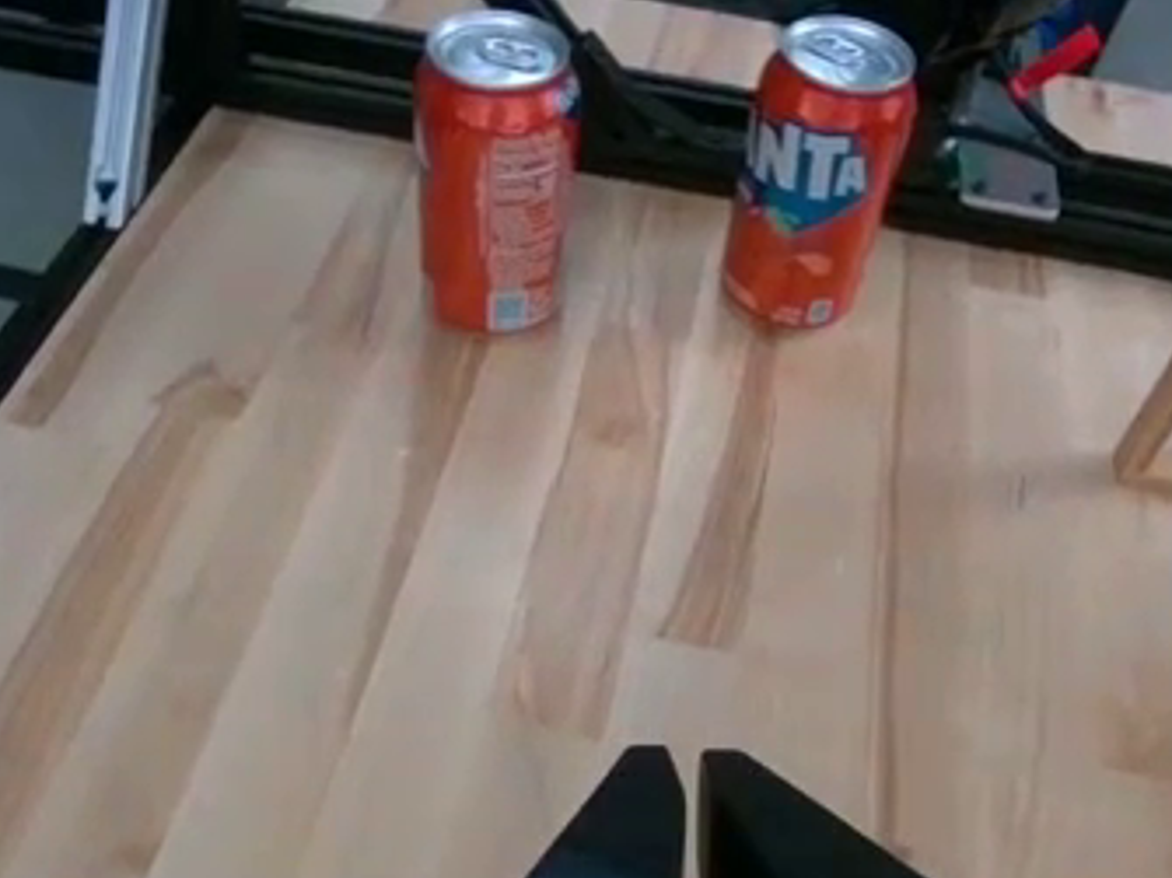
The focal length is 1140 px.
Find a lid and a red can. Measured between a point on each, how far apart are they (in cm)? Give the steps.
Lid: pixel (495, 47), depth ~ 43.3 cm
Red can: pixel (837, 103), depth ~ 43.9 cm
Difference in the image plane ~ 13.4 cm
Depth difference = 43.9 - 43.3 = 0.6 cm
Total distance = sqrt(difference in the image plane**2 + depth difference**2) = sqrt(13.4**2 + 0.6**2) = 13.4 cm
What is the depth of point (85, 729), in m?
0.39
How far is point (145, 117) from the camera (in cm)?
54.2
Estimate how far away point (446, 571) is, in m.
0.44
